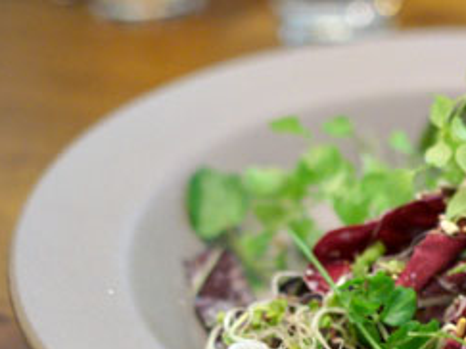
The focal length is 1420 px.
- Distance of the dark red leaf located at column 382, row 231 from the lens? A rough figure will do.
- Around 407 mm.
- From the camera's point of view, is the surface at column 35, row 254 more than 800 mm away? (yes/no)
- No.
- Find out if the surface at column 419, row 263 is farther than 920 mm from the camera
(yes/no)
- No.
- What's the depth to the surface at column 71, row 186? A rough figure will do.
- Around 417 mm.
- From the camera, how far is the surface at column 89, row 303? A rough figure will do.
- Around 365 mm.
- Please estimate how far the surface at column 419, row 263 lies from the dark red leaf located at column 382, row 231. A rough figure will do.
- Around 24 mm.
